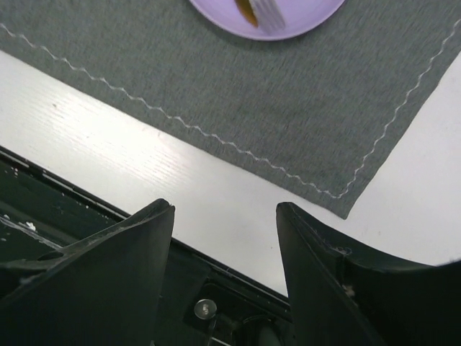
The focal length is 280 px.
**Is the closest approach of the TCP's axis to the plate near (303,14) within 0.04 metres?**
No

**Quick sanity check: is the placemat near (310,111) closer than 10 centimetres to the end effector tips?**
No

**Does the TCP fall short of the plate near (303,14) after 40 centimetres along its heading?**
No

